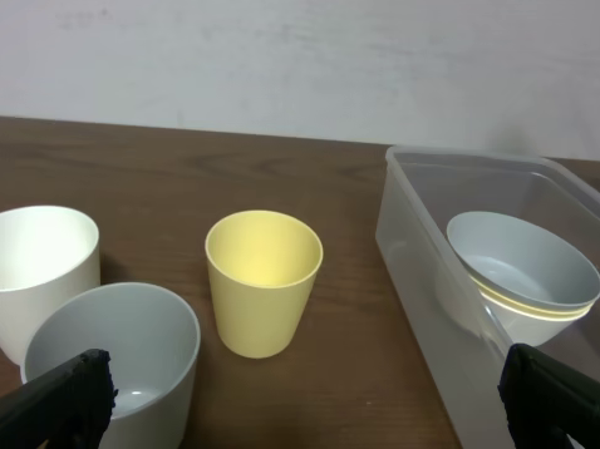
A robot computes the horizontal offset from the white cup at (21, 261) to the yellow cup at (264, 248) in image pixels, with x increasing rightward. Is that offset positive or negative? Format: JSON

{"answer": "positive"}

In the picture, if the white cup at (21, 261) slid a little to the right, would the sideways gap between the white cup at (21, 261) and the yellow cup at (264, 248) widen? Format: JSON

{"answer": "no"}

